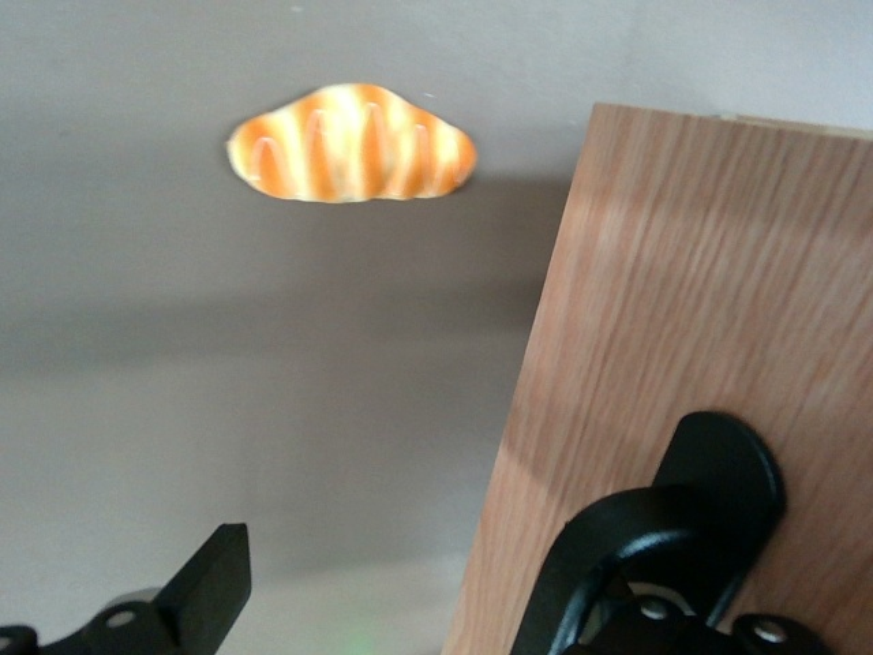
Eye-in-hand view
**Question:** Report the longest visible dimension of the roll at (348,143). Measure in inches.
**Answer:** around 5.3 in

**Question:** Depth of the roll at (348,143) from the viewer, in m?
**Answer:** around 0.274 m

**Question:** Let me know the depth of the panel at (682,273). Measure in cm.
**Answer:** around 13.7 cm

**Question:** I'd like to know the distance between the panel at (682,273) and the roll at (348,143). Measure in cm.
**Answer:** around 19.5 cm

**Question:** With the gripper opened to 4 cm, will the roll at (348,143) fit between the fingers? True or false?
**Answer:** false

